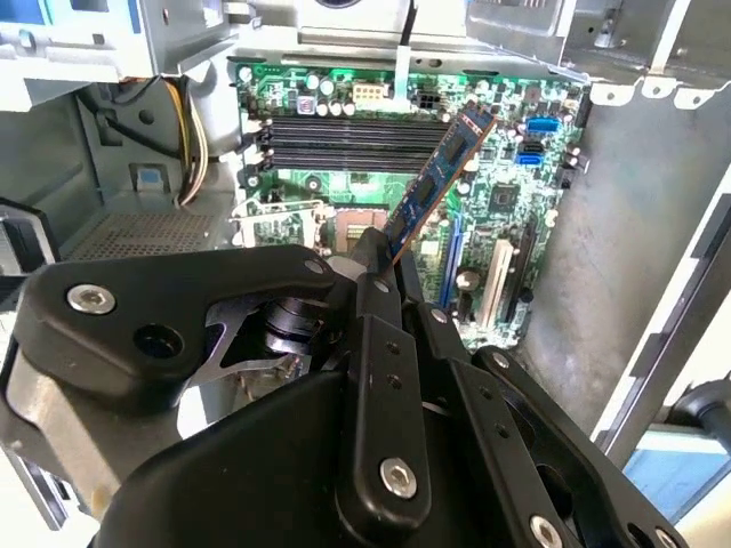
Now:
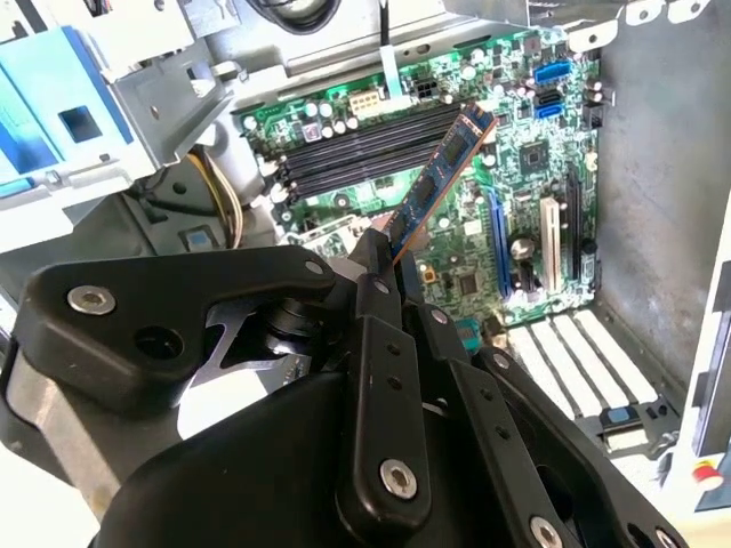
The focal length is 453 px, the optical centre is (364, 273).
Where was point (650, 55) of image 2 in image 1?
[630, 137]
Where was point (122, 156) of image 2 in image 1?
[119, 47]
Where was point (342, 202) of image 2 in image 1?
[313, 185]
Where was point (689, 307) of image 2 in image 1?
[602, 370]
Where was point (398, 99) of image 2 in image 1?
[399, 102]
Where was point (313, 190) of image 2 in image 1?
[289, 163]
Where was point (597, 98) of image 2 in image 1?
[573, 162]
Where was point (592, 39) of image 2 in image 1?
[610, 96]
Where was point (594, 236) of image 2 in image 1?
[532, 287]
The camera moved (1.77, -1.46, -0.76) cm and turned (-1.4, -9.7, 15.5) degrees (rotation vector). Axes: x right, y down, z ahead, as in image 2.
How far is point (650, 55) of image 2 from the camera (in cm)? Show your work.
In image 1: (630, 137)
Lens distortion: small
Corrected for the turn = (630, 137) rotated by (1.4, 9.7, -15.5) degrees = (692, 22)
Shift in x = 692 - 650 = 42 px
Pixels from centre = 692 - 364 = 328 px
Depth = (focal length × move right - pixels from centre × move ahead) / shift = (453 × 1.77 - 328 × (-0.76)) / 42 = (801.81 - (-249.28)) / 42 = 1051.09 / 42 = 25.0 cm
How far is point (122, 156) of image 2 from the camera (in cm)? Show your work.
In image 1: (119, 47)
Lens distortion: small
Corrected for the turn = (119, 47) rotated by (1.4, 9.7, -15.5) degrees = (160, 111)
Shift in y = 111 - 156 = -45 px
Pixels from centre = 111 - 273 = -162 px
Depth = (focal length × move down - pixels from centre × move ahead) / shift = (453 × (-1.46) - (-162) × (-0.76)) / (-45) = (-661.38 - 123.12) / (-45) = -784.5 / (-45) = 17.4 cm
